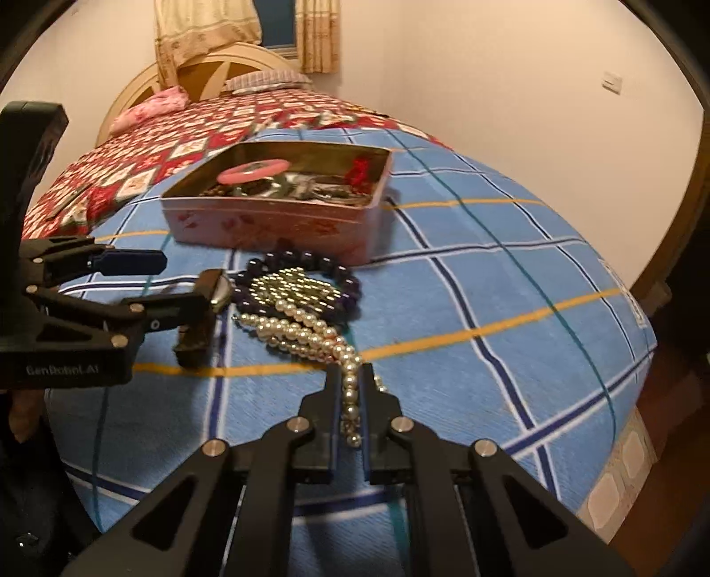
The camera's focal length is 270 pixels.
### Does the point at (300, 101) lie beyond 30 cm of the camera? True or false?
True.

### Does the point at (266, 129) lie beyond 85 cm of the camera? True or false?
False.

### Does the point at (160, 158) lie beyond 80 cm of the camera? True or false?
False.

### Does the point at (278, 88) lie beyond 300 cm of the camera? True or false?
False.

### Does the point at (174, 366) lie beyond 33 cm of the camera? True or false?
False.

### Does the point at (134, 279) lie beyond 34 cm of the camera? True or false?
False.

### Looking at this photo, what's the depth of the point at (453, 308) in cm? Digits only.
16.9

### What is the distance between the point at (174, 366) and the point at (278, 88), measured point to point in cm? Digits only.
201.6

